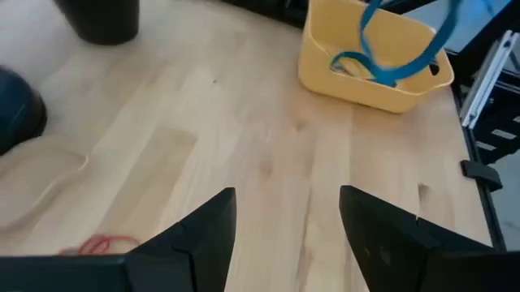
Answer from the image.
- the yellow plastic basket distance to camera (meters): 0.422
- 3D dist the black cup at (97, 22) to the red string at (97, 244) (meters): 0.259
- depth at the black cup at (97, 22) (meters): 0.316
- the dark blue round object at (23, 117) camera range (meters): 0.248
